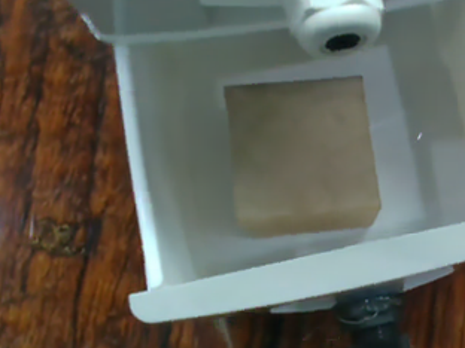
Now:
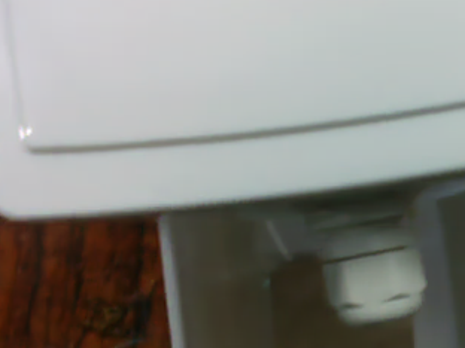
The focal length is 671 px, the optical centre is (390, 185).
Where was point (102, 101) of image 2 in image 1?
out of view
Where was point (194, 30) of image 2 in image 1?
out of view
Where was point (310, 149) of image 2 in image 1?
out of view
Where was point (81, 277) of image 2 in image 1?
[29, 196]
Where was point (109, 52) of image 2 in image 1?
out of view
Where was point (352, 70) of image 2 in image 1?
out of view
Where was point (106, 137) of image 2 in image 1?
out of view
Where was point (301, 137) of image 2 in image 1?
out of view
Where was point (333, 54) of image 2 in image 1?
out of view
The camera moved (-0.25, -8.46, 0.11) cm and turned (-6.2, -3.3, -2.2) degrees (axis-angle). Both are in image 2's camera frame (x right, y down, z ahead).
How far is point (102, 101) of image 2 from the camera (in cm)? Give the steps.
In image 1: out of view, so can't triangulate
Estimated depth ≈ 15.4 cm
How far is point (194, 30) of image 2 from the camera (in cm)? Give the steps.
In image 1: out of view, so can't triangulate
Estimated depth ≈ 15.8 cm
